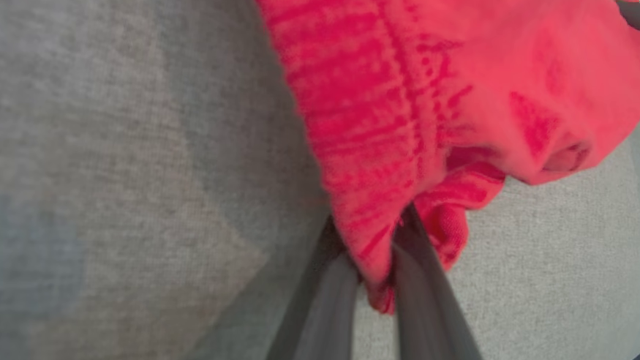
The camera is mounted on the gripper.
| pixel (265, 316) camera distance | 8cm |
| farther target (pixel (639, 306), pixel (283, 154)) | Pixel (639, 306) |
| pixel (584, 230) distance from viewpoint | 20cm |
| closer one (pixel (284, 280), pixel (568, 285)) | Pixel (284, 280) |
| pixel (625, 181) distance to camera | 24cm |
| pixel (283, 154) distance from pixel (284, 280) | 3cm |
